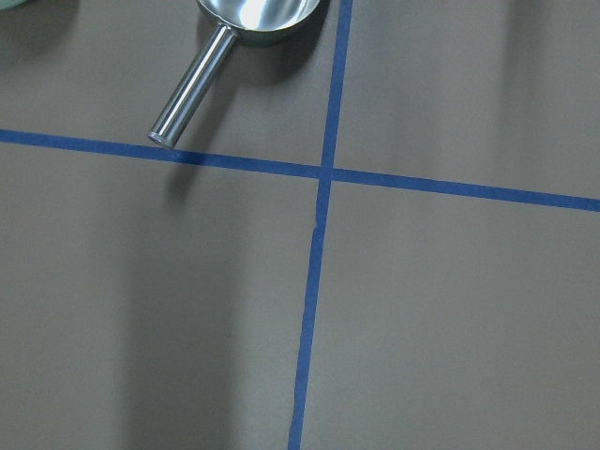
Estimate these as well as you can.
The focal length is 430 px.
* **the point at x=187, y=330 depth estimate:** 34.6 cm
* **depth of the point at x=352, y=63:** 34.9 cm
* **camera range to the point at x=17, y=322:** 34.3 cm
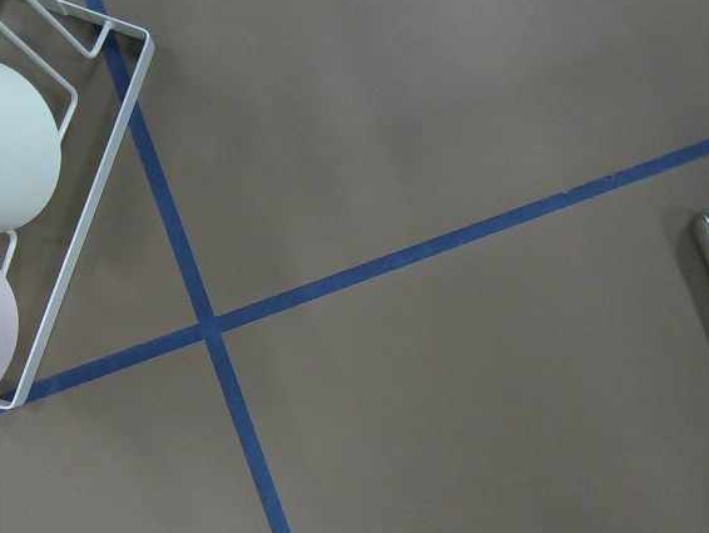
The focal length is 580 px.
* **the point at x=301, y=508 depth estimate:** 33.0 cm
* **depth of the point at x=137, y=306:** 33.1 cm
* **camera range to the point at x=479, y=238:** 35.9 cm
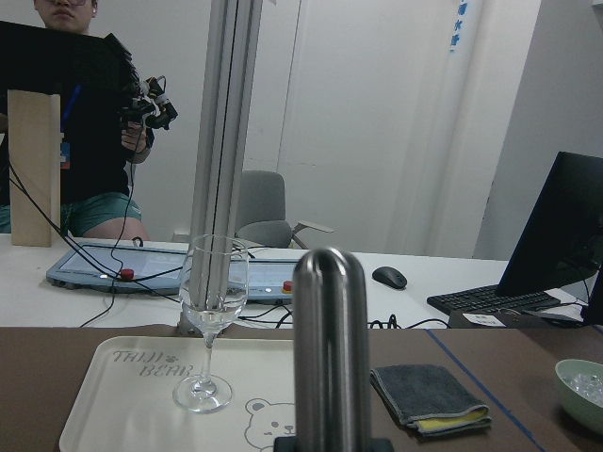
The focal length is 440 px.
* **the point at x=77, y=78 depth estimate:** 110.4 cm
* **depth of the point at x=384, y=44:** 274.3 cm
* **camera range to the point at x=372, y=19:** 269.0 cm
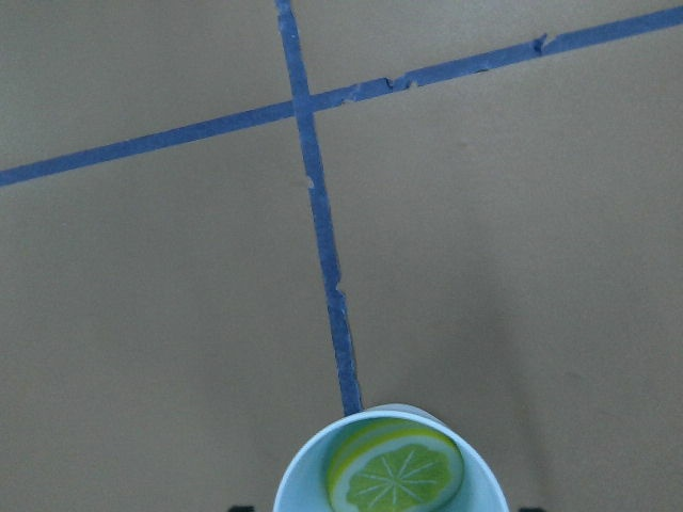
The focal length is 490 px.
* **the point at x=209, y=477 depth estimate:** 25.4 cm
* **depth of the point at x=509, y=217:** 24.8 cm
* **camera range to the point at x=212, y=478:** 25.4 cm
